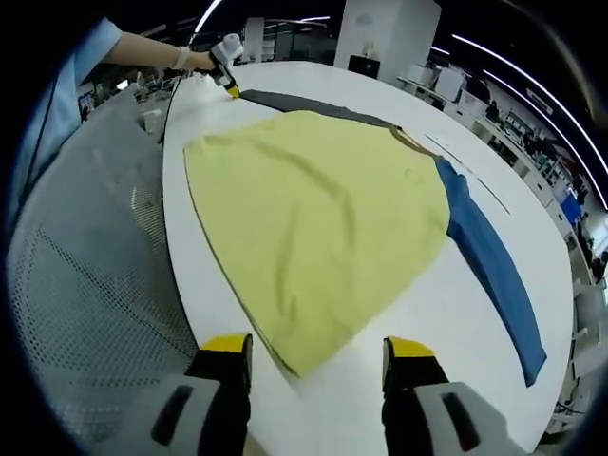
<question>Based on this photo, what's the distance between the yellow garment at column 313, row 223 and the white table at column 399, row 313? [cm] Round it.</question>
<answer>11 cm.</answer>
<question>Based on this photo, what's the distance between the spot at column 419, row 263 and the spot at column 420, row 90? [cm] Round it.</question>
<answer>346 cm.</answer>
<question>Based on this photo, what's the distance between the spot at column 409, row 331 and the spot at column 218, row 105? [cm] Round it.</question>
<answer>60 cm.</answer>
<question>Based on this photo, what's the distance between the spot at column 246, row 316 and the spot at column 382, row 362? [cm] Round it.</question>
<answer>11 cm.</answer>
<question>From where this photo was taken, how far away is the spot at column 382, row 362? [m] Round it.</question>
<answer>0.13 m.</answer>
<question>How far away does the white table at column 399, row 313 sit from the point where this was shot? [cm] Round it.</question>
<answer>15 cm.</answer>
